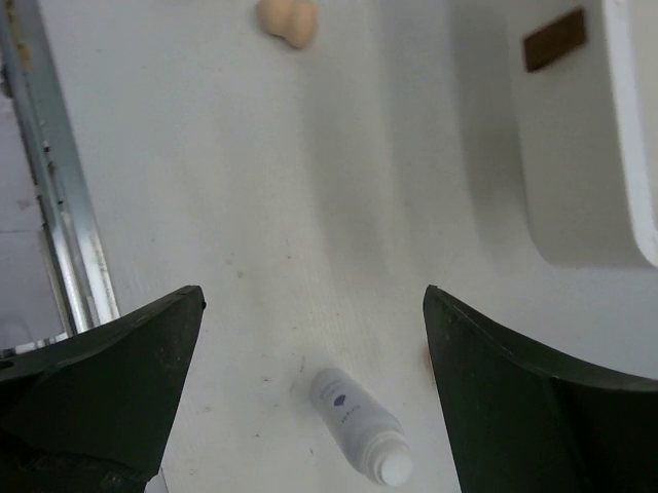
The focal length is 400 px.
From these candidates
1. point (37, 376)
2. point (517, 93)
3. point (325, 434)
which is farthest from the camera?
point (325, 434)

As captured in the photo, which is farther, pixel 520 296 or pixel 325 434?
pixel 520 296

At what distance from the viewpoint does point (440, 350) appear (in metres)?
0.132

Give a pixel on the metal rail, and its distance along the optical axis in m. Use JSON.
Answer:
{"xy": [51, 204], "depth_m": 0.334}

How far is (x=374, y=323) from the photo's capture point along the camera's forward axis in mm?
396

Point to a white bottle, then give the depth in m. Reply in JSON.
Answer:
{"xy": [359, 426], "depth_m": 0.263}

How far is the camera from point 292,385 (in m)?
0.376

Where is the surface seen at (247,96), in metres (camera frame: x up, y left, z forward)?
(0.146, 0.077, 0.375)

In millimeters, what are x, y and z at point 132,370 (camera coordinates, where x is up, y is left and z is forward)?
(-29, 49, 99)

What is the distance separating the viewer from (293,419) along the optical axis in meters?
0.375

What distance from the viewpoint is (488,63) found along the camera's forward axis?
0.435 meters

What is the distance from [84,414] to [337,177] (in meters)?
0.335

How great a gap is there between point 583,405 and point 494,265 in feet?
1.294

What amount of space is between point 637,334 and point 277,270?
0.431m

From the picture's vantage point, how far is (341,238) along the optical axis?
1.283 ft

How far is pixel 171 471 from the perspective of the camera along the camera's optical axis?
0.350m

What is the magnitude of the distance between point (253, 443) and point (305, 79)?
34.6 centimetres

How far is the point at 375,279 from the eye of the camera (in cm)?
39.8

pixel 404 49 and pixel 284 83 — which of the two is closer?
pixel 284 83
